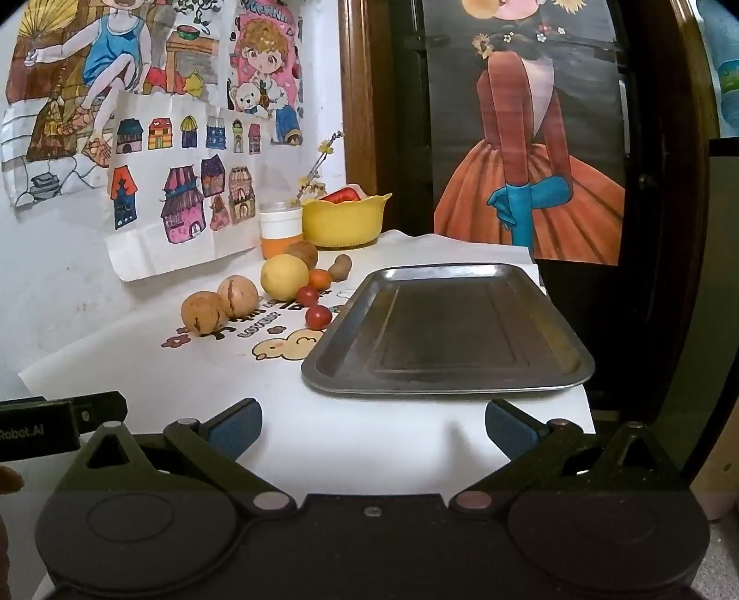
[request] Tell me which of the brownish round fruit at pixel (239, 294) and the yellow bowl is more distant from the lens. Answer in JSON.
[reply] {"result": "yellow bowl"}
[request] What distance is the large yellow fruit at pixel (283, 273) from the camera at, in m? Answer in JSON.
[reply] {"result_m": 0.385}
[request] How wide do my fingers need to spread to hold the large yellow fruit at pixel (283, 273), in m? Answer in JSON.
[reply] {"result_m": 0.056}
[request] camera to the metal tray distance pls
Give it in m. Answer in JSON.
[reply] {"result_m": 0.307}
